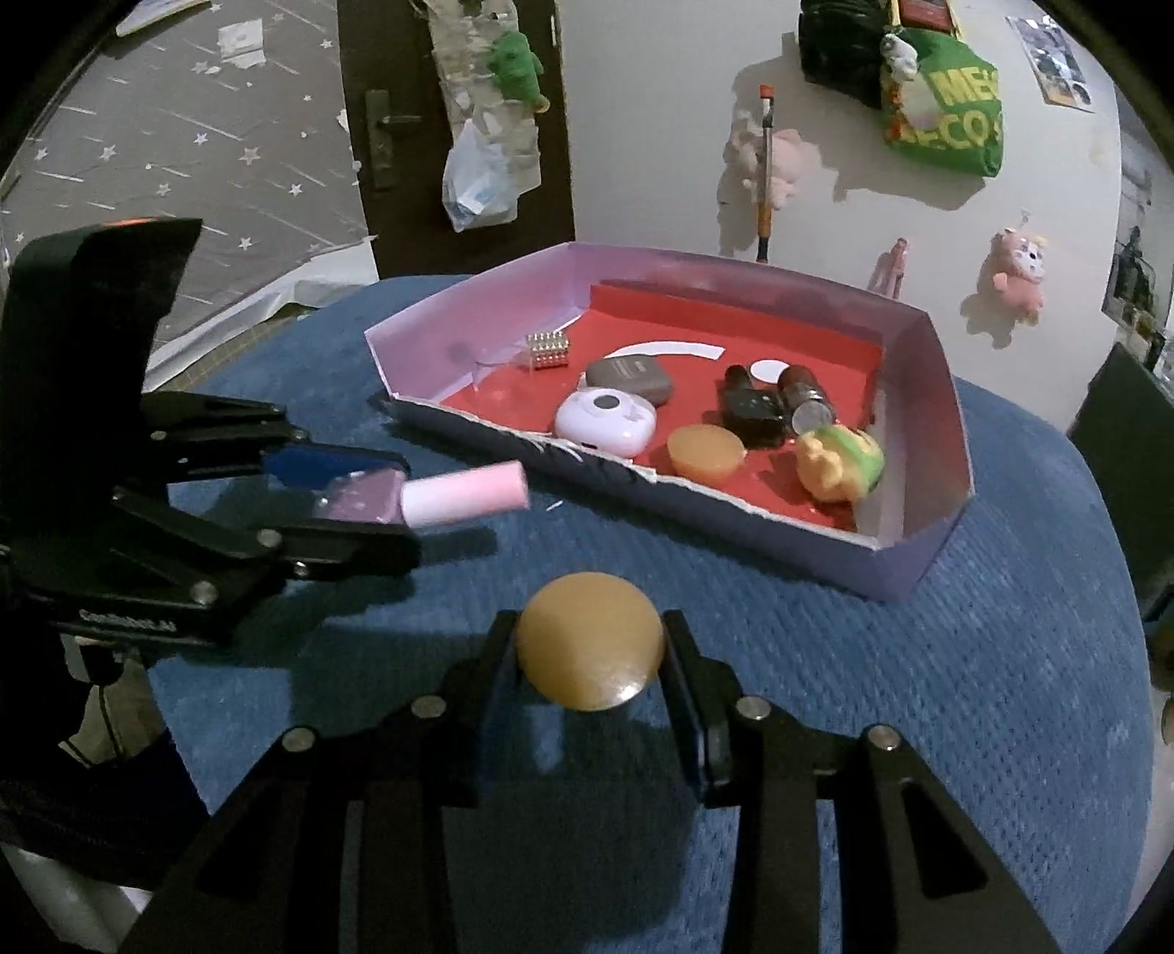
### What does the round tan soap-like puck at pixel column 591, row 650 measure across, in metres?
Around 0.037 m.

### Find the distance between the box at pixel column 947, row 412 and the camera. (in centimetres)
Around 15.9 cm.

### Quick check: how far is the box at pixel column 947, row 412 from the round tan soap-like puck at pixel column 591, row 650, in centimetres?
Around 19.5 cm.

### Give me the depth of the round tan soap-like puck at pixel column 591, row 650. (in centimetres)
Around 10.7 cm.

